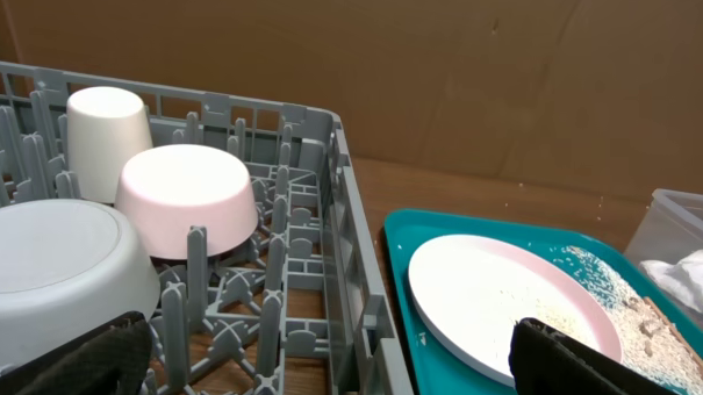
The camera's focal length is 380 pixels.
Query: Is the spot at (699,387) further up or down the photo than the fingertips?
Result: down
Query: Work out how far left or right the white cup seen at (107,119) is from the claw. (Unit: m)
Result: 0.179 metres to the left
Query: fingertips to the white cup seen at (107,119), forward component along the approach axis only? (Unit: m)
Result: 0.227 metres
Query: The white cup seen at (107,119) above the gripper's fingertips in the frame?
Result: yes
